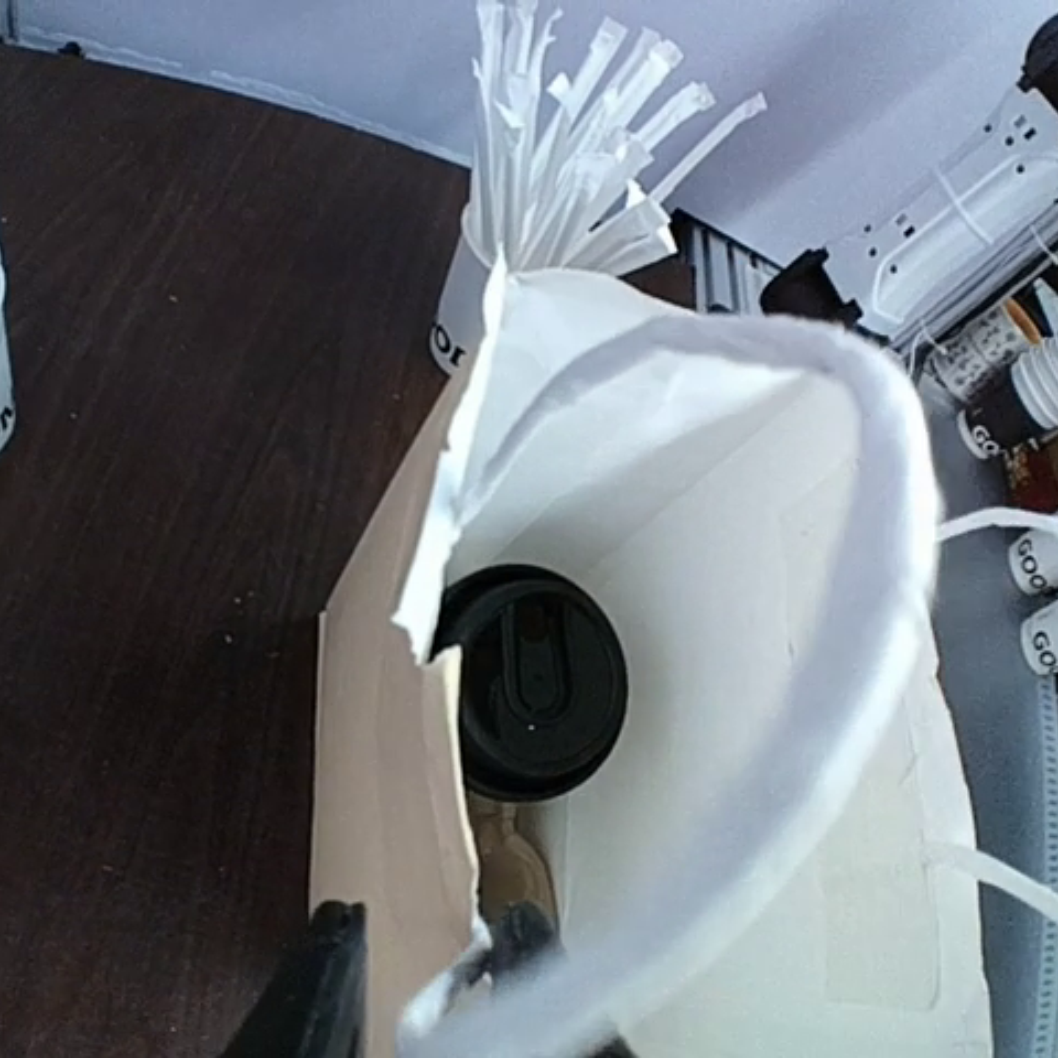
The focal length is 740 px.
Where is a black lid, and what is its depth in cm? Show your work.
Position in the image: (543, 655)
Endpoints: (509, 568), (562, 793)
Size in pixels = sqrt((562 - 509)**2 + (793 - 568)**2) = 231 px
True size ~ 8.5 cm
Distance from the camera = focal length * true size / size in pixels = 740 * 8.5 / 231 = 27.2 cm
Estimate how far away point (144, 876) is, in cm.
31.6
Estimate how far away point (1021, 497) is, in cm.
65.7
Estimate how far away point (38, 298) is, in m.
0.42
